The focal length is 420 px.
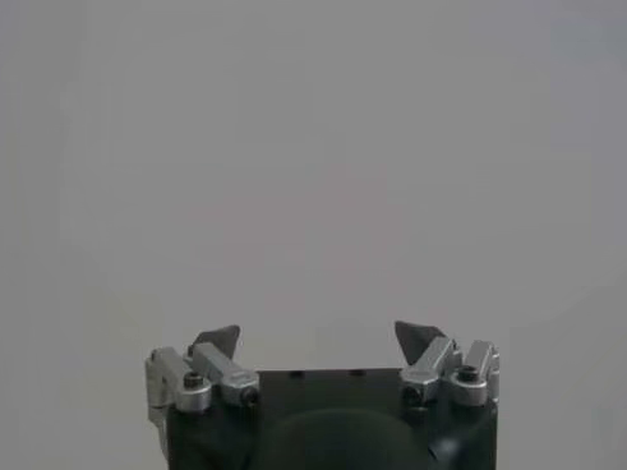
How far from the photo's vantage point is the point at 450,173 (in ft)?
1.17

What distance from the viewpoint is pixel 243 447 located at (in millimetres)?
117

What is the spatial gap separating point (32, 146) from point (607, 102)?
47.8 cm

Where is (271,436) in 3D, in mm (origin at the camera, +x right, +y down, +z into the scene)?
(-12, 57, 118)

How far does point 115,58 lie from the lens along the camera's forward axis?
33.0 cm

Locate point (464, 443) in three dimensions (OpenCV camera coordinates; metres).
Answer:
(0.044, 0.061, 0.121)

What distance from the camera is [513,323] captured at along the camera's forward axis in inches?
14.38

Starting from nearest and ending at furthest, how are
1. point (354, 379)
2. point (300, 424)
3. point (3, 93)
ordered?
point (300, 424)
point (354, 379)
point (3, 93)

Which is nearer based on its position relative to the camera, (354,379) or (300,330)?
(354,379)

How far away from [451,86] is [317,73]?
0.369 feet

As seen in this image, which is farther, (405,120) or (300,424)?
(405,120)

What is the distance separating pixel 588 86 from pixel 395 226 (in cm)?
20.7

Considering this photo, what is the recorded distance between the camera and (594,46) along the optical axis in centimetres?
36.3

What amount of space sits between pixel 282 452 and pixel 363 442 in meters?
0.02

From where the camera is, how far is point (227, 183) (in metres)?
0.34

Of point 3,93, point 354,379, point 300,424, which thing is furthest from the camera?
point 3,93

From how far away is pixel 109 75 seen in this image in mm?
330

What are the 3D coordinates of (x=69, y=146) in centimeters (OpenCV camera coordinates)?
(-19.3, -7.0, 32.9)

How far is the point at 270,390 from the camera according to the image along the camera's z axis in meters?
0.14

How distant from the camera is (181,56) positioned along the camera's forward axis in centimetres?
33.4

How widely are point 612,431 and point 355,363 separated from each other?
0.801 feet

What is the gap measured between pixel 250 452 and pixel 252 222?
241mm
